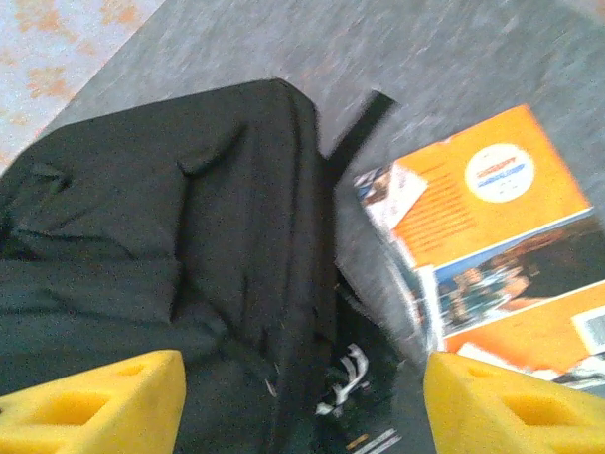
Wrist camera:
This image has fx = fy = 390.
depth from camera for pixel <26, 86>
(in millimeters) 518mm
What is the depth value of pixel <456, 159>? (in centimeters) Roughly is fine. 34cm
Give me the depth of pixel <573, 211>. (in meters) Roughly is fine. 0.30m
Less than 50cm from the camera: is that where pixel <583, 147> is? Yes
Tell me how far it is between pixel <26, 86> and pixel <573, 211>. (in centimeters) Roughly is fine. 65cm
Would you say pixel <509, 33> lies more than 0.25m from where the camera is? Yes
